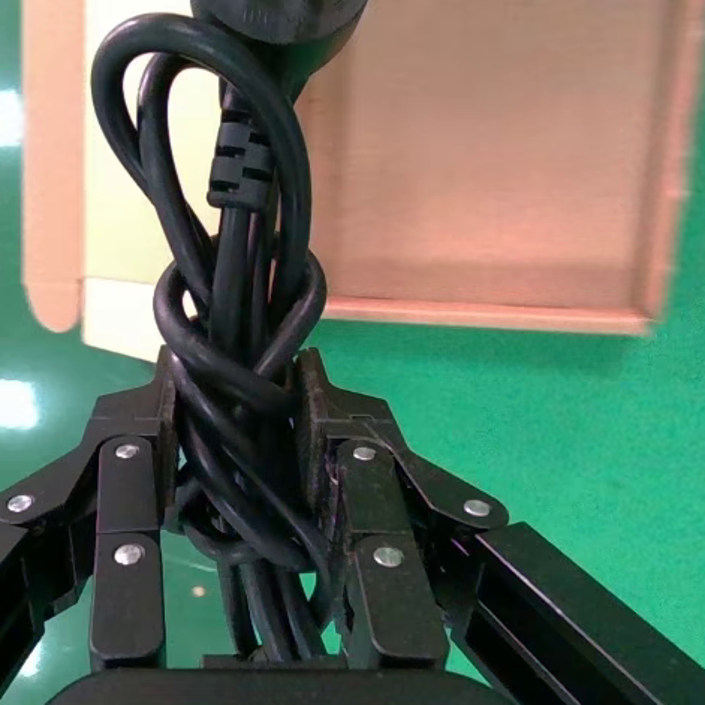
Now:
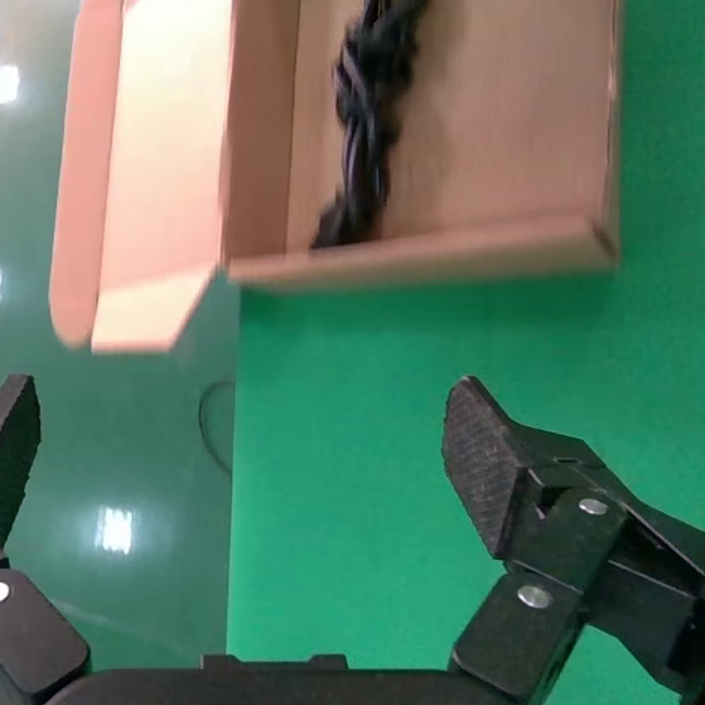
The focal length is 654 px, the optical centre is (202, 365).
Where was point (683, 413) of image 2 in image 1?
[683, 460]
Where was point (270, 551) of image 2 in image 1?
hidden
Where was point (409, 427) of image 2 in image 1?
[430, 447]
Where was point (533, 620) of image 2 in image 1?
on the gripper
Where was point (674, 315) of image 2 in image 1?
[687, 376]
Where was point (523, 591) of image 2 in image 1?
on the gripper
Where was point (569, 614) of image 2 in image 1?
on the gripper
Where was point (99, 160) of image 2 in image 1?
[73, 130]
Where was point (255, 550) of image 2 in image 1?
hidden
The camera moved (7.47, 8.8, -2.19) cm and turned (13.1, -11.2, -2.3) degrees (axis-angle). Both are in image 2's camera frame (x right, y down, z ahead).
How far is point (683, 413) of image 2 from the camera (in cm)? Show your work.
Match in image 1: (683, 460)
Lens distortion: small
Corrected for the turn = (683, 460) rotated by (-13.1, 11.2, 2.3) degrees = (958, 687)
Parallax in x = 958 - 683 = 275 px
Pixels from centre = 958 - 202 = 756 px
Depth = (focal length * move right - pixels from centre * move ahead) / parallax = (654 * 7.47 - 756 * (-2.19)) / 275 = (4885.38 - (-1655.64)) / 275 = 6541.02 / 275 = 23.8 cm
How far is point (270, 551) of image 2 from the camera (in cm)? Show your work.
Match in image 1: hidden, so can't triangulate
Estimated depth ~ 34.9 cm
